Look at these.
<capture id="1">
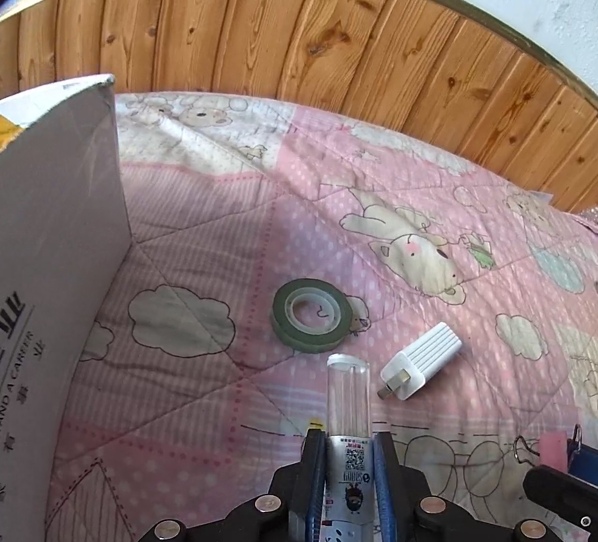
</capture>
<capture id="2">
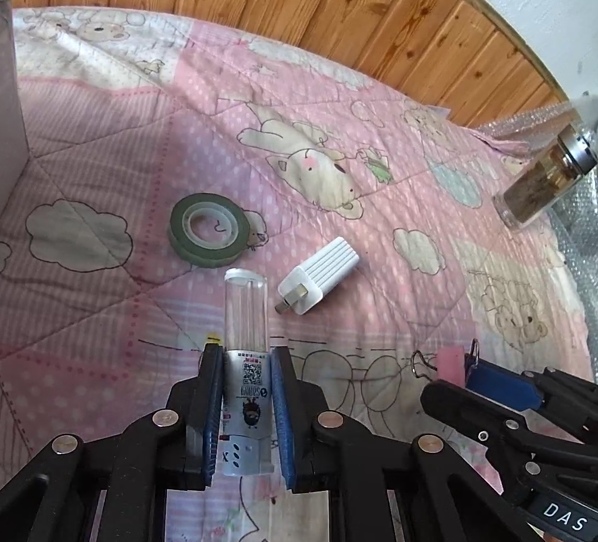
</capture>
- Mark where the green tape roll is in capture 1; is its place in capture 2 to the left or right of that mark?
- left
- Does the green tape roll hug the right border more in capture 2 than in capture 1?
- no
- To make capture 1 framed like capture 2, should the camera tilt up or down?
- down
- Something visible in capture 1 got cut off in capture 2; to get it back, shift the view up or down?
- up
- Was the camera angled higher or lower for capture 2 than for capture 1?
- lower
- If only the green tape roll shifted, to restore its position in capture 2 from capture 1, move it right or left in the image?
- left
